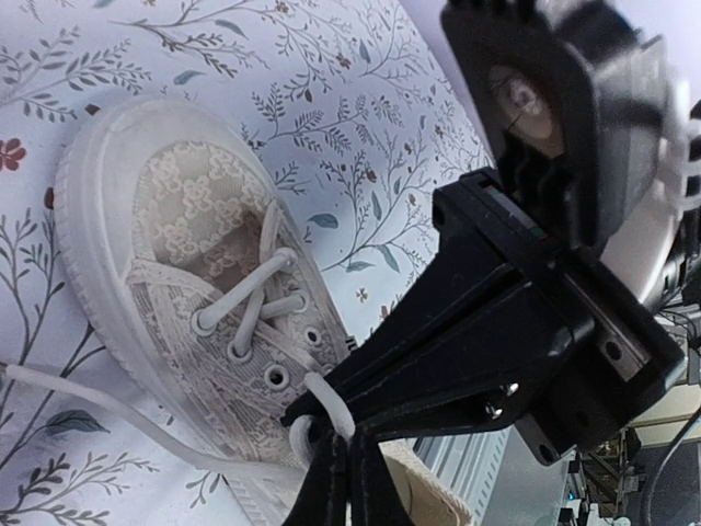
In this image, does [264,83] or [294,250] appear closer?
[294,250]

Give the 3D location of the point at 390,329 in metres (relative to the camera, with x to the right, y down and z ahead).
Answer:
(0.012, 0.020, 0.103)

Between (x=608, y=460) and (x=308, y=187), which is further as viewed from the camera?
(x=608, y=460)

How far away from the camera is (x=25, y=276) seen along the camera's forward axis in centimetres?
10.9

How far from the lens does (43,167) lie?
120 mm

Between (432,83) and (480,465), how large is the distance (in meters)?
0.457

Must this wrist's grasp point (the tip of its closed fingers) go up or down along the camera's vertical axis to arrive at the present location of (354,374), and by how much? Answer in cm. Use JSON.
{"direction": "up", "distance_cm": 2.0}

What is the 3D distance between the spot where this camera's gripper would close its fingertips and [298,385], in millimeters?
35

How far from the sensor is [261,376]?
11.9cm

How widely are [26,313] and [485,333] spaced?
0.523ft

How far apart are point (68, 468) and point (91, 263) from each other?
0.084 m

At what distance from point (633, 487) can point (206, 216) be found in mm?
3633

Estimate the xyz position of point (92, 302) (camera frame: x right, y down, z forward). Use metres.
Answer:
(-0.088, 0.015, 0.108)

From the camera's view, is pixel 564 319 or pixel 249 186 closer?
pixel 564 319

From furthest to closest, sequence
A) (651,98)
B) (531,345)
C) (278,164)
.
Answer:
(278,164) > (531,345) > (651,98)

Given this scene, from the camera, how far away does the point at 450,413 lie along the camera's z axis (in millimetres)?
115

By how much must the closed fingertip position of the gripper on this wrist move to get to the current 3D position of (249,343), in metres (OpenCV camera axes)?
(-0.033, -0.023, 0.027)

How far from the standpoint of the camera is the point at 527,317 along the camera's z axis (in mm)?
86

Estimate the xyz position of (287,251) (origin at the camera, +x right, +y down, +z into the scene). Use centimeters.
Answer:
(-2.3, -0.2, 14.2)

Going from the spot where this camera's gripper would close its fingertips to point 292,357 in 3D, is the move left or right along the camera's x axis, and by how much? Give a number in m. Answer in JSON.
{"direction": "left", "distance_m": 0.019}

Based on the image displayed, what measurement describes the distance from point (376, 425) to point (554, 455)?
2.52 inches

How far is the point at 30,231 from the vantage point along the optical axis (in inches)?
4.44

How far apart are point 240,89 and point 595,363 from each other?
0.230m

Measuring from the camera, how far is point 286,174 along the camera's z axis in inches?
8.86

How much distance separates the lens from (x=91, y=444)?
4.39 inches

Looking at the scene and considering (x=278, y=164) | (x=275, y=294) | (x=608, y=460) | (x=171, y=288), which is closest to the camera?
(x=171, y=288)

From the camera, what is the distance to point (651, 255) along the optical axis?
77 millimetres
